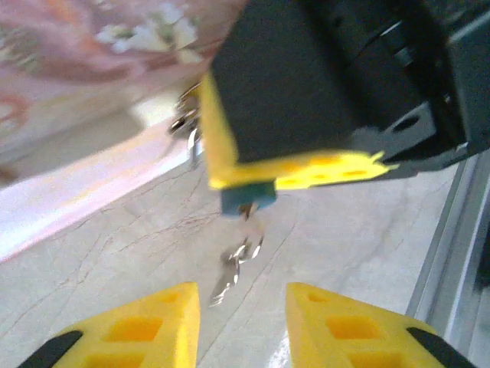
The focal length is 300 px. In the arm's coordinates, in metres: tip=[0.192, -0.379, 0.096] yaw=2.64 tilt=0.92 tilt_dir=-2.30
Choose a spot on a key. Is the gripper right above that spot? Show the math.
Key: at (227, 280)
Going straight down, the gripper lands at: (201, 309)
Gap right in the picture ≈ 0.014 m
Gap up in the picture ≈ 0.014 m
Picture right, in the arm's axes = (cos(yaw), sin(yaw)) = (cos(2.64), sin(2.64)) = (-0.877, 0.481)
Picture up, in the arm's axes = (-sin(yaw), cos(yaw)) = (-0.481, -0.877)
Move = gap right × picture right + gap up × picture up = 0.014 × (-0.877, 0.481) + 0.014 × (-0.481, -0.877) = (-0.019, -0.006) m
Goal = tip + move = (0.192, -0.379) + (-0.019, -0.006) = (0.173, -0.385) m
Length of the move = √((-0.019)² + (-0.006)²) = 0.01992 m
Lined up (within 0.02 m)? 0.01992 < 0.02, so yes
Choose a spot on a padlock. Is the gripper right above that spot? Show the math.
Padlock: at (249, 198)
Going straight down, the gripper lands at: (201, 309)
Gap right in the picture ≈ 0.001 m
Gap up in the picture ≈ 0.033 m
Picture right, in the arm's axes = (cos(yaw), sin(yaw)) = (cos(2.64), sin(2.64)) = (-0.877, 0.481)
Picture up, in the arm's axes = (-sin(yaw), cos(yaw)) = (-0.481, -0.877)
Move = gap right × picture right + gap up × picture up = 0.001 × (-0.877, 0.481) + 0.033 × (-0.481, -0.877) = (-0.017, -0.028) m
Goal = tip + move = (0.192, -0.379) + (-0.017, -0.028) = (0.175, -0.407) m
Length of the move = √((-0.017)² + (-0.028)²) = 0.033 m
Lined up (within 0.02 m)? 0.033 ≥ 0.02, so no
